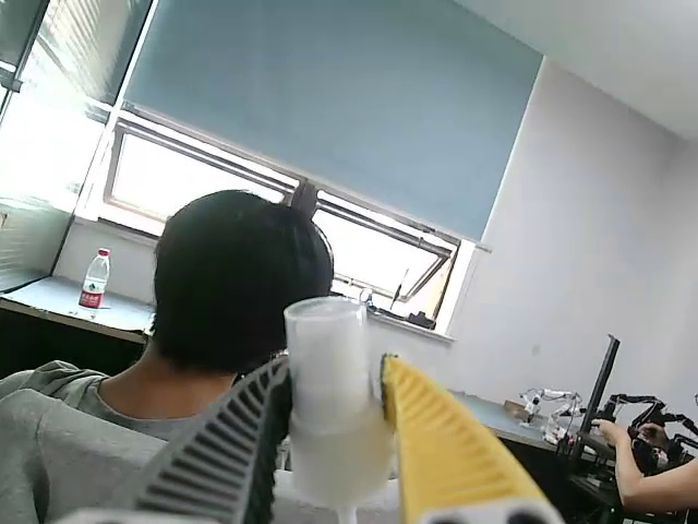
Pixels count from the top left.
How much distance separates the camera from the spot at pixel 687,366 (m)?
2.29 m

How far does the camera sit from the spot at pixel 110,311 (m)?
1.53 m

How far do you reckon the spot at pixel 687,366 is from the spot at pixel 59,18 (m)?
2.73 m

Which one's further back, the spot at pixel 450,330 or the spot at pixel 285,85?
The spot at pixel 450,330

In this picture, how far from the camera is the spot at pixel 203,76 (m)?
1.77 m

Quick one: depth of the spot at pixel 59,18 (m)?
1.14 m

